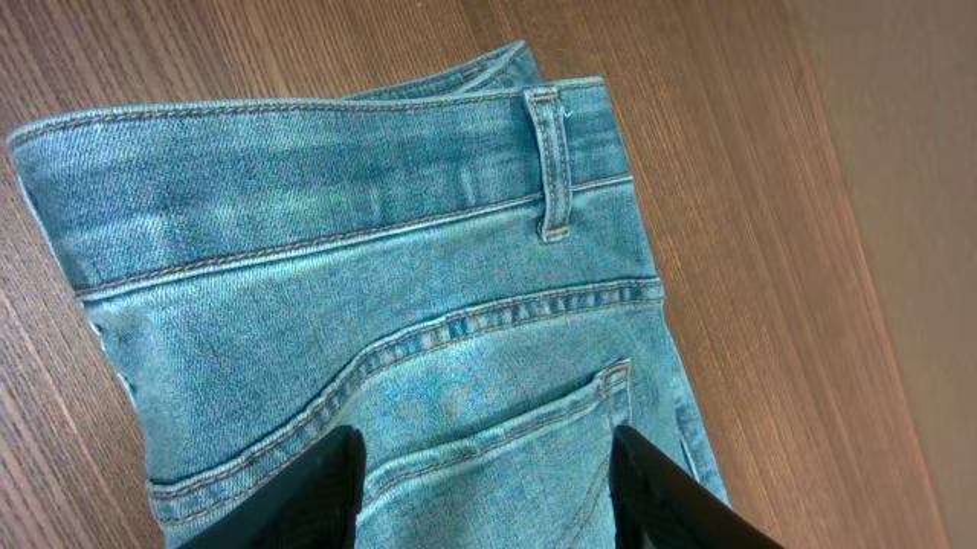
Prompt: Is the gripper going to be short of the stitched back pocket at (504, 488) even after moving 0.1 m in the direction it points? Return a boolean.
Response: False

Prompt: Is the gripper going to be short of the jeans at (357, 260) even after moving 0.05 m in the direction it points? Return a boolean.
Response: True

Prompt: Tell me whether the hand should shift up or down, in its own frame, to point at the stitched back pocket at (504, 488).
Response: Down

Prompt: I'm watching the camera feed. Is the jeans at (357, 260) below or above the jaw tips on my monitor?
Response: Above

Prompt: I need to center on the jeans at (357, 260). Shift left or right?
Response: Left

